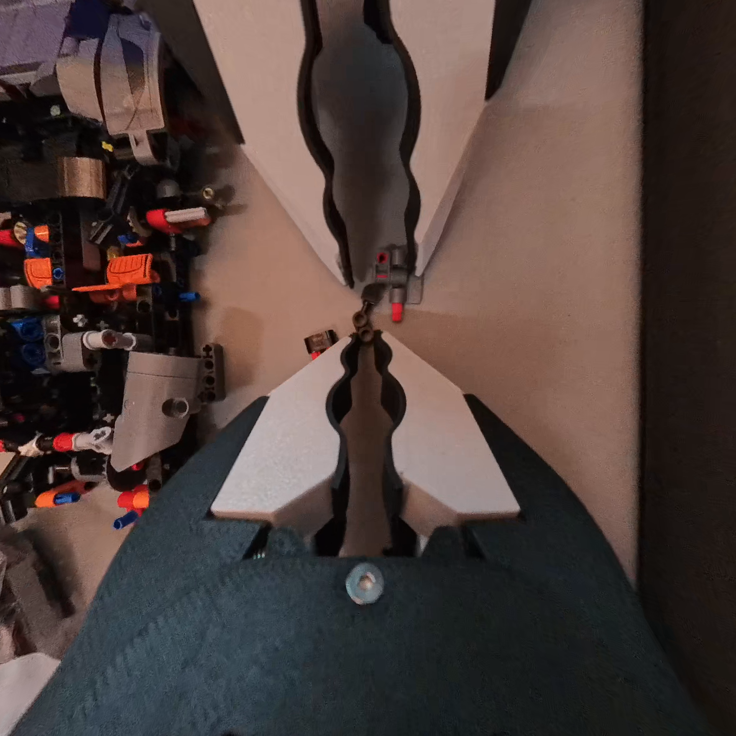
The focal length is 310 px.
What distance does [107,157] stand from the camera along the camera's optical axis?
0.131m

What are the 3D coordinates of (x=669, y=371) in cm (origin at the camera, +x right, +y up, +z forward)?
(12.6, -0.1, 12.9)

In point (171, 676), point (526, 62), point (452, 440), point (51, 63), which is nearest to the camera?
point (171, 676)

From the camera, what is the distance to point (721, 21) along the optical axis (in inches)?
4.65

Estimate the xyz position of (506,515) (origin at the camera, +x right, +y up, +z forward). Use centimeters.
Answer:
(2.8, -3.0, 6.3)

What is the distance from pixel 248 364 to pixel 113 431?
0.202ft

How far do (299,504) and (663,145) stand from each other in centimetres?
19.6

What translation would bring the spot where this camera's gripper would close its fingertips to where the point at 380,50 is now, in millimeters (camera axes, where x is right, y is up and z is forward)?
(6, 141, 1)

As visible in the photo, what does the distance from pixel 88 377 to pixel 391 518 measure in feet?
0.510

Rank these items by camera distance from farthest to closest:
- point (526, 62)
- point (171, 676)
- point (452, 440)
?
point (526, 62), point (452, 440), point (171, 676)

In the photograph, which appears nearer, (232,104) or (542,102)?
(232,104)

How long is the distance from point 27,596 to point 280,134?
0.773 ft

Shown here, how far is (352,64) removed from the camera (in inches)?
6.07

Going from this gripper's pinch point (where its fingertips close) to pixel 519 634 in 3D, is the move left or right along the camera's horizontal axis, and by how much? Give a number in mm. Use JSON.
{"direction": "right", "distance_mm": 21}

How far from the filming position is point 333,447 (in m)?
0.077

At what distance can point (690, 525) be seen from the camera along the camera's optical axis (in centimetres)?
12.3

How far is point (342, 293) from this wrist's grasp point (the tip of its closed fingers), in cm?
2.6

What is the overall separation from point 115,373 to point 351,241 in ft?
0.406

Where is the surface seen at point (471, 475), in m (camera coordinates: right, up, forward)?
(0.024, -0.025, 0.071)

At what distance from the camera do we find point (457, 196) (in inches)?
5.87

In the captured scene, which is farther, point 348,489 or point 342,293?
point 342,293

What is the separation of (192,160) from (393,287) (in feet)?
0.419

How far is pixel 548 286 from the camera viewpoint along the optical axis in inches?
5.69

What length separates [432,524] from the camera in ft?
0.221

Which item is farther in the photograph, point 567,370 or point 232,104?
point 567,370

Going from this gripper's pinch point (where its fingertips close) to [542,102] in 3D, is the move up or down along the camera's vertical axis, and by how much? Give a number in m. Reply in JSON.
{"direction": "up", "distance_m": 0.108}

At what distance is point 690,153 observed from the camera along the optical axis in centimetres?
12.4
